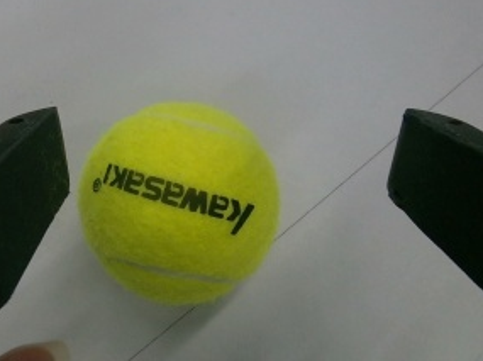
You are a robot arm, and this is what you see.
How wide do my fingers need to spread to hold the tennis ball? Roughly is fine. About 0.06 m.
